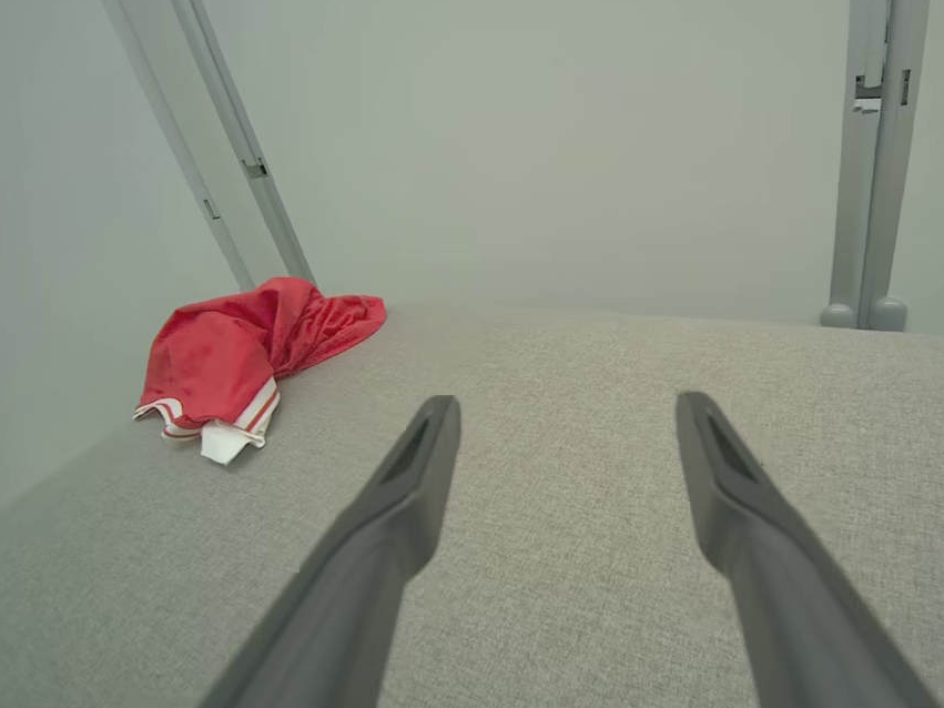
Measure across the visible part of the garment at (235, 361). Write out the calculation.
Real span ≈ 18.3 cm
Endpoints: (163, 435), (311, 284)
Apparent span = √((311 − 163)² + (435 − 284)²) = 211 px
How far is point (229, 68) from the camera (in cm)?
90.5
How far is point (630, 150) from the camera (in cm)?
69.3
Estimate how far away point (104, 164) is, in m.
0.783
